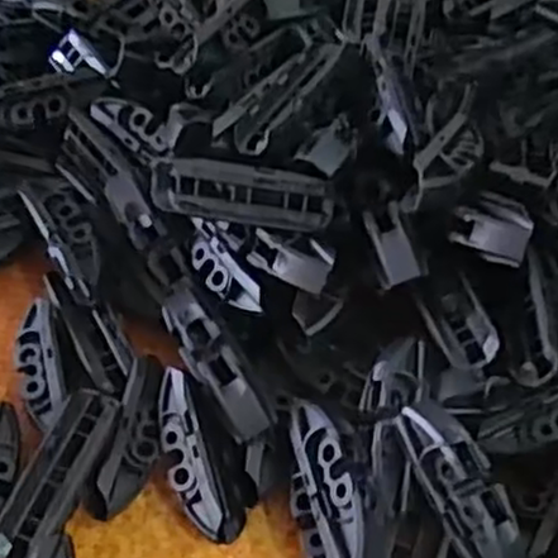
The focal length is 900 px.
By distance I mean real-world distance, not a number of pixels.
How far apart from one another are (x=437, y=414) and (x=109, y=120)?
0.215 meters

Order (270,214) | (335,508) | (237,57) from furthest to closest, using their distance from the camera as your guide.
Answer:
(237,57)
(270,214)
(335,508)

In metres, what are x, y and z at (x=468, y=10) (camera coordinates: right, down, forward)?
(0.108, -0.152, 0.525)

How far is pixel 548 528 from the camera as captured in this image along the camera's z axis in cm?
33.6

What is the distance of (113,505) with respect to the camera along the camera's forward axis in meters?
0.338

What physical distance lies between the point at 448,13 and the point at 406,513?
0.307 m

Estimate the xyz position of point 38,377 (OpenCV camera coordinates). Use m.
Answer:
(-0.100, 0.041, 0.370)

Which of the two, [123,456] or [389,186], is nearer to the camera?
[123,456]

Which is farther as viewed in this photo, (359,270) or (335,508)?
(359,270)

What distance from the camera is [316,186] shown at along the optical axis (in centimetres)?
36.2

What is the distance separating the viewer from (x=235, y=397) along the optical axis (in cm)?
34.6

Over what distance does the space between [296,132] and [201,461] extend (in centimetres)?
14.4

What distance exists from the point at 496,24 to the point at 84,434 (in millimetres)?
331

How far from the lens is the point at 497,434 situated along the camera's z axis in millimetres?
357

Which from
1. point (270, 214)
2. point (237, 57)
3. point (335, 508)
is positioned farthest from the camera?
point (237, 57)

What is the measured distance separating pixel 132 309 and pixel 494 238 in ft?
0.537

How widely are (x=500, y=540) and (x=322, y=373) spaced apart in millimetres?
103

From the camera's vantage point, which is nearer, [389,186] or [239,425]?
[239,425]

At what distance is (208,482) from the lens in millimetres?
336

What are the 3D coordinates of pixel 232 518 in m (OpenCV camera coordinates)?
(-0.018, 0.093, 0.345)

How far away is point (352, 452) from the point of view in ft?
1.112

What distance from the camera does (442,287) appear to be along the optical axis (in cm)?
36.6

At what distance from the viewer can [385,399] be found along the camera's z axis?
346mm
